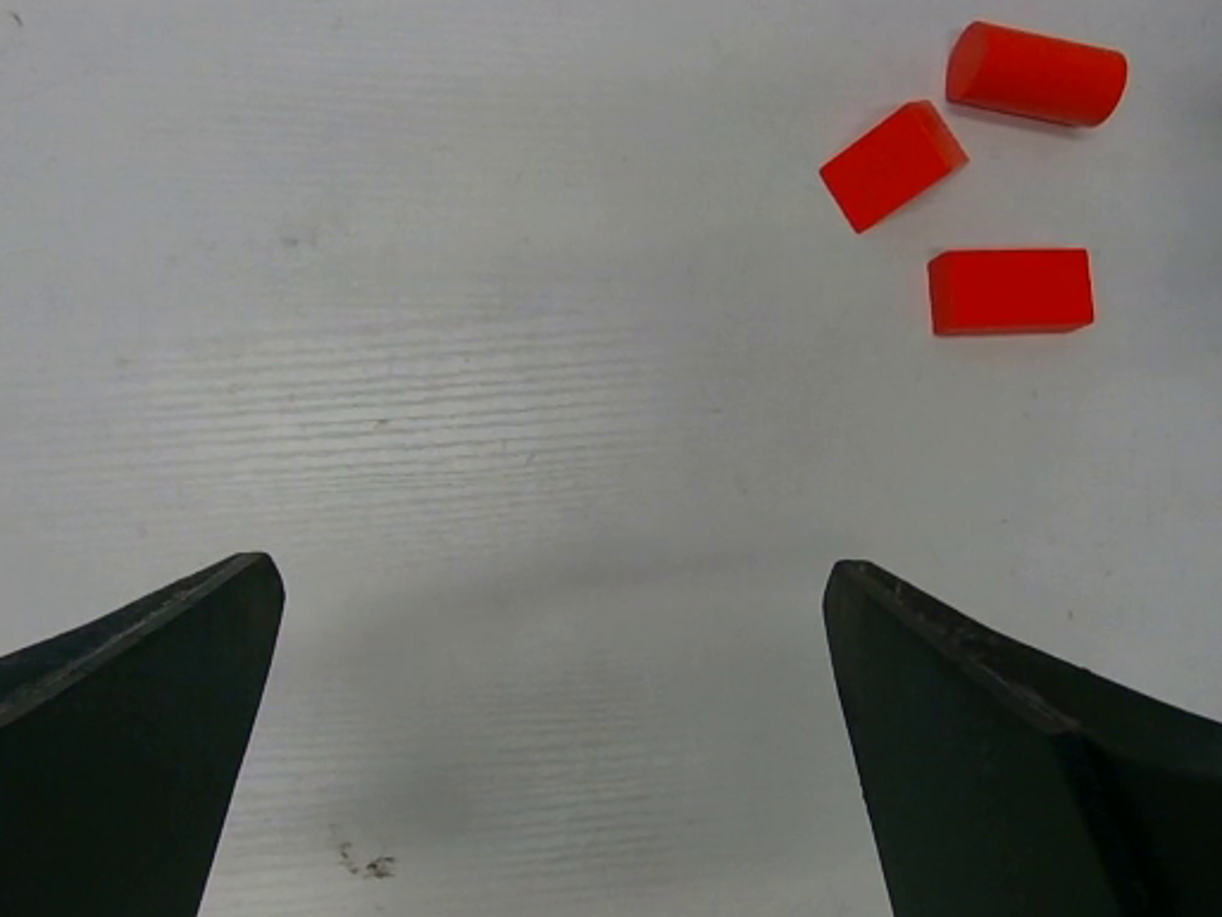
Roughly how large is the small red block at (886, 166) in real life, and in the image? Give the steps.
True size ≈ 4.0 cm
Opposite edges: (837, 199), (946, 127)
Size in pixels = √((946 − 837)² + (199 − 127)²) = 131 px
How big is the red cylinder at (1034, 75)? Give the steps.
True size ≈ 5.5 cm
Opposite edges: (952, 59), (1122, 93)
Size in pixels = √((1122 − 952)² + (93 − 59)²) = 173 px
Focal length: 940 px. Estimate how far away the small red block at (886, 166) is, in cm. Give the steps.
Depth = focal length × true size / size in pixels = 940 × 4.0 / 131 = 28.7 cm
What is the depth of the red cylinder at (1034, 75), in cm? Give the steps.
Depth = focal length × true size / size in pixels = 940 × 5.5 / 173 = 29.9 cm
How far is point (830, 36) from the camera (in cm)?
30.3
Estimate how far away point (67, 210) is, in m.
0.27
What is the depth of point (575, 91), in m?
0.29
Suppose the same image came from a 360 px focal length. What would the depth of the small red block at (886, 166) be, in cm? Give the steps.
Depth = focal length × true size / size in pixels = 360 × 4.0 / 131 = 11.0 cm
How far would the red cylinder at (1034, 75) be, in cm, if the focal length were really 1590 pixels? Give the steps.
Depth = focal length × true size / size in pixels = 1590 × 5.5 / 173 = 50.5 cm
